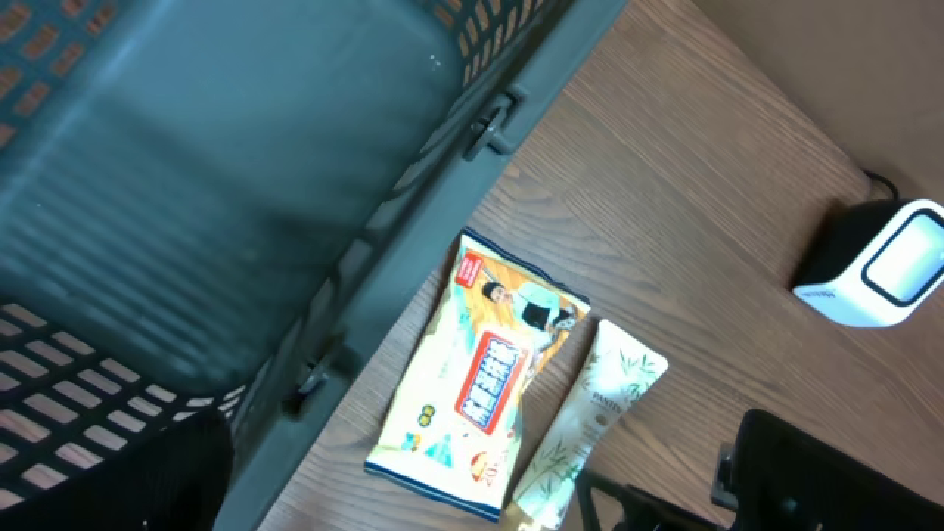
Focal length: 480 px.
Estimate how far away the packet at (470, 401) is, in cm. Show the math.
Real size: about 21.7 cm
Endpoints: (431, 497), (528, 264)
Apparent size = sqrt((528 - 431)^2 + (497 - 264)^2) = 252 px
Depth = focal length * real size / apparent size = 480 * 21.7 / 252 = 41.3 cm
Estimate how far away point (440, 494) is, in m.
0.41
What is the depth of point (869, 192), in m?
0.54
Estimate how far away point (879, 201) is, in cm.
47.1
